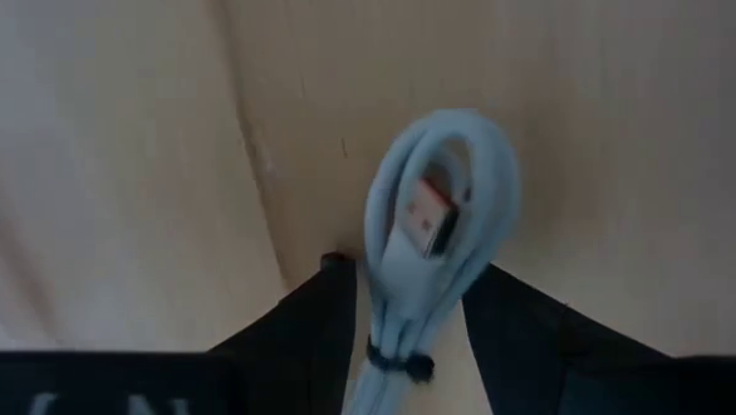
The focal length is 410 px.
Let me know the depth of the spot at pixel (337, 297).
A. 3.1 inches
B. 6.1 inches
A
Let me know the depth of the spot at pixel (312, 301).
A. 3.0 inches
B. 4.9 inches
A
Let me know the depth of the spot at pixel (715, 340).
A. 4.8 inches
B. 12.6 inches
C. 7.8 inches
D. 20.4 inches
A
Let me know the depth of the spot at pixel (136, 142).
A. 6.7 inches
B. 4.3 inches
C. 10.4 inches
B
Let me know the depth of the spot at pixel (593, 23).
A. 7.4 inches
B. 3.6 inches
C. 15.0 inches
B
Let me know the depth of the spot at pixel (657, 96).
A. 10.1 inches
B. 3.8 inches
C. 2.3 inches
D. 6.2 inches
B
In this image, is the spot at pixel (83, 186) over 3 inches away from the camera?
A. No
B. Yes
B
